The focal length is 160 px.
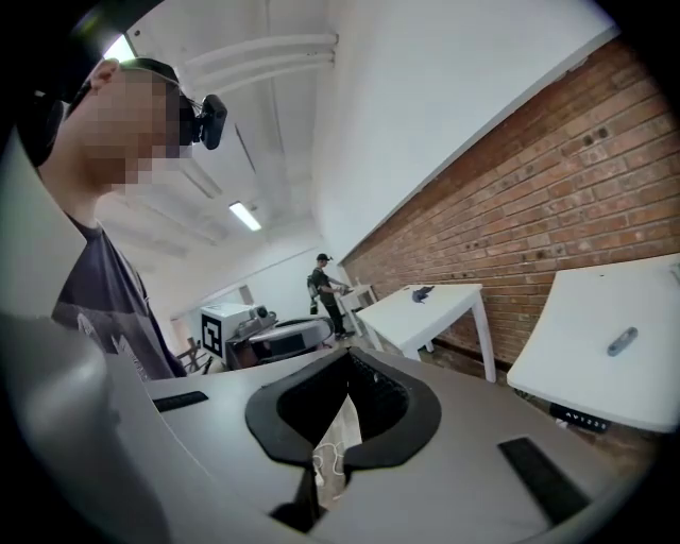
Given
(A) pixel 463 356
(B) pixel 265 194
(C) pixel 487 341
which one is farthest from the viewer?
(B) pixel 265 194

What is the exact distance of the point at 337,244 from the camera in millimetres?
3168

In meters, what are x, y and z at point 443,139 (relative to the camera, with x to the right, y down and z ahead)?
(0.426, -0.583, 0.533)

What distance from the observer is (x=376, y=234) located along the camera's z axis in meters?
1.814

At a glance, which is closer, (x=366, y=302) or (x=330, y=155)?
(x=330, y=155)

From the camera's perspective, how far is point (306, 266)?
13.315 feet

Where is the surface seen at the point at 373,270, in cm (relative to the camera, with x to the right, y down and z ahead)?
(38.5, -0.2, 236.6)

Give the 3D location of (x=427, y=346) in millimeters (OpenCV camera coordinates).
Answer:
(816, 781, 1455)

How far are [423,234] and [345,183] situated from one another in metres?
1.041

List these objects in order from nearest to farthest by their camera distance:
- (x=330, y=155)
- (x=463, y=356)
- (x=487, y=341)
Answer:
(x=487, y=341) → (x=463, y=356) → (x=330, y=155)

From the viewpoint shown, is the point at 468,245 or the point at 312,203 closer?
the point at 468,245

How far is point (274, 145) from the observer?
5.690 ft

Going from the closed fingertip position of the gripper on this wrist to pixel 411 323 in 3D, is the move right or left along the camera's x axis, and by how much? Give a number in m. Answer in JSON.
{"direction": "right", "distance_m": 0.328}

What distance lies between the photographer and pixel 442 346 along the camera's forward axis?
1.401 m

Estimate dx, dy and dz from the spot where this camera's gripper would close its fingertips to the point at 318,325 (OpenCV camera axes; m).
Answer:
(-0.026, 0.009, 0.068)

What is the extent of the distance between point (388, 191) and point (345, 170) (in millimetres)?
698

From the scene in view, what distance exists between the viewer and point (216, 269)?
359.7 centimetres

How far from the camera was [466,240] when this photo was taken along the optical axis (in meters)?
0.803

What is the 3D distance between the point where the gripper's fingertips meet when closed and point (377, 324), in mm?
909

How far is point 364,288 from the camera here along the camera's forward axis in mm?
2736

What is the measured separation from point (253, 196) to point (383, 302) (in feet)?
9.255

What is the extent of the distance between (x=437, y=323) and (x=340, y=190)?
1.805 m

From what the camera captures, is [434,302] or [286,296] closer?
[434,302]

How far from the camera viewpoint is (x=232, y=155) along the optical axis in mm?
1272

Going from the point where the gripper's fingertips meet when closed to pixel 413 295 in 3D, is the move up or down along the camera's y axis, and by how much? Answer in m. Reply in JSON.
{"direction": "down", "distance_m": 0.122}

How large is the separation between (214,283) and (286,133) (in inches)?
156.71

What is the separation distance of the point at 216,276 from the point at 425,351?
485.1cm
